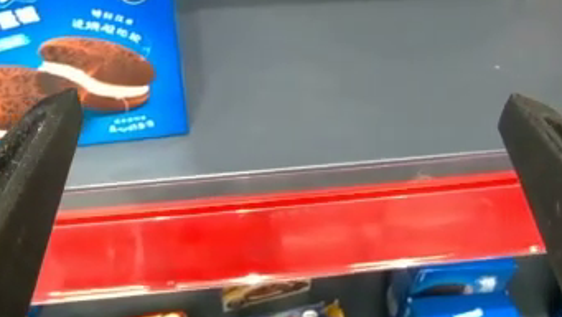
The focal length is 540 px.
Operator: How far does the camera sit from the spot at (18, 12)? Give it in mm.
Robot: 181mm
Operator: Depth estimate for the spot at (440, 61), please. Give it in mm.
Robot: 279mm
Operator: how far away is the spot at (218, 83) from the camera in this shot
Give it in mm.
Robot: 261mm
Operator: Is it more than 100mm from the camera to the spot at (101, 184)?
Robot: Yes
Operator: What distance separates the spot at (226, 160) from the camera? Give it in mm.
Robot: 228mm
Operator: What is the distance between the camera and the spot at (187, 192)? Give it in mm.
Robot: 221mm
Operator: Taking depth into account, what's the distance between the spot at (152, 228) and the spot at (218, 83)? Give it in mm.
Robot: 80mm
